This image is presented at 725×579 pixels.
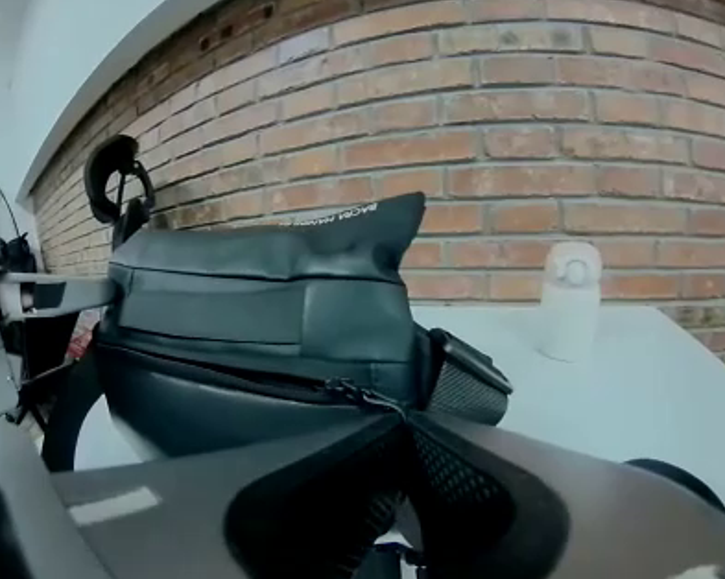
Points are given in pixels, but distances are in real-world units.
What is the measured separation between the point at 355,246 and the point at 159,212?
81.3cm

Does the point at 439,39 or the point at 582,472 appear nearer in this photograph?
the point at 582,472

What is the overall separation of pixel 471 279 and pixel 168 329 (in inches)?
16.43

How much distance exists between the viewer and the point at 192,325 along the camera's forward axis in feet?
0.537

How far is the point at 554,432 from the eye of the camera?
0.634 feet

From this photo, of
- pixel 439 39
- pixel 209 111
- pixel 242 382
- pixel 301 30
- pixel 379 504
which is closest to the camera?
pixel 379 504

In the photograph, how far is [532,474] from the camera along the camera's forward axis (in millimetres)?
59

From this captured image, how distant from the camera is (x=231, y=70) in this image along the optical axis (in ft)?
1.604

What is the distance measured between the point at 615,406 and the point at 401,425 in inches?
9.82

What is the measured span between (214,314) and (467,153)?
1.318ft

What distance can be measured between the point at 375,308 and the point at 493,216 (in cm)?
35.3

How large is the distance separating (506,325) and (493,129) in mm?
303

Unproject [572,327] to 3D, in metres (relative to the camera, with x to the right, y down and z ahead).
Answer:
(0.228, 0.044, 0.252)

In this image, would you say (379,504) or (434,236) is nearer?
(379,504)

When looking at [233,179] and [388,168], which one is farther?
[233,179]

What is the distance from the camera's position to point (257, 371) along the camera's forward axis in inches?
5.73

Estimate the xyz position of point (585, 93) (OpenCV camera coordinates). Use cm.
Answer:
(32.3, -30.0, 28.0)

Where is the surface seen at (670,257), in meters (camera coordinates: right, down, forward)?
(0.507, -0.051, 0.294)

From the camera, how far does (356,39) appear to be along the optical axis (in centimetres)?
38.3

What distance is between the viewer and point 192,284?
0.181 meters

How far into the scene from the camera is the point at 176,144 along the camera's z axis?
607mm

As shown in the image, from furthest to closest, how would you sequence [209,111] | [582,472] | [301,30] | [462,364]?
[209,111] → [301,30] → [462,364] → [582,472]

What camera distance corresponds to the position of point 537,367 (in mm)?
276
